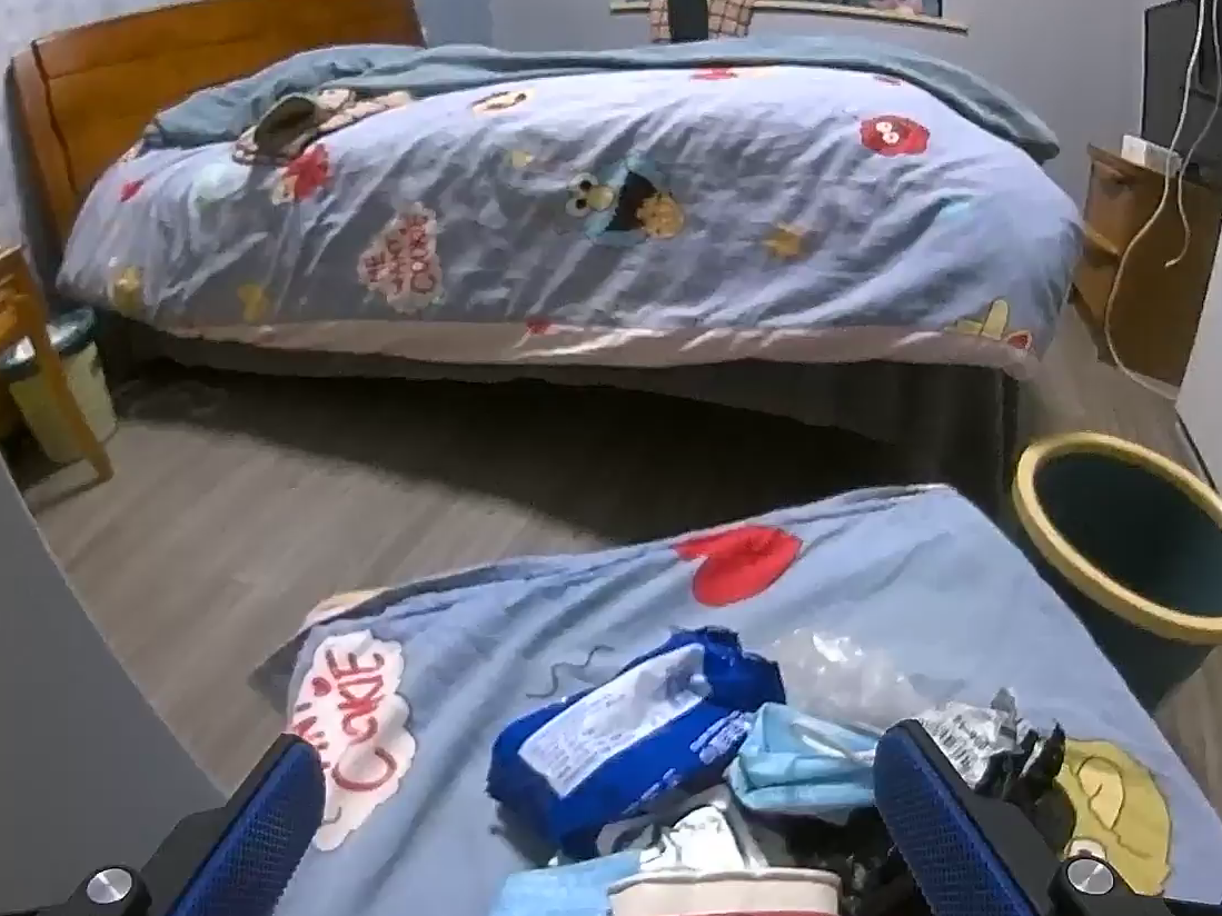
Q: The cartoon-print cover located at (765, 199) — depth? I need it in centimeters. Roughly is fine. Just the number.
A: 65
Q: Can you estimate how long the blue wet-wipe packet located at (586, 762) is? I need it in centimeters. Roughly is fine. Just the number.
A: 15
